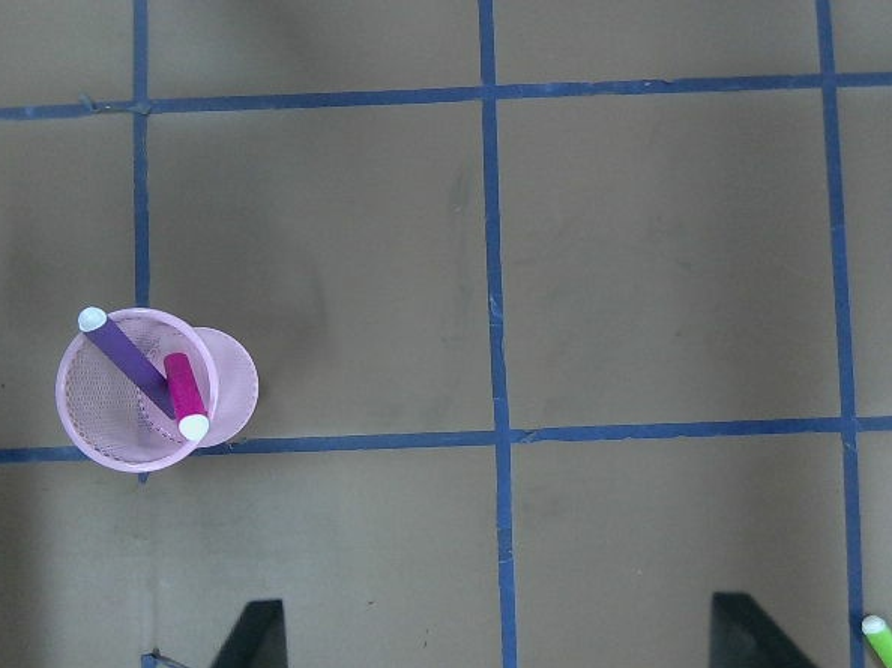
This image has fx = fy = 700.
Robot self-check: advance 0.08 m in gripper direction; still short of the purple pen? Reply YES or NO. YES
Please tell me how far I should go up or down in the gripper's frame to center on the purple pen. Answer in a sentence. Go 0.052 m up.
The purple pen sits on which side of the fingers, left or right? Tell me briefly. Left, that's it.
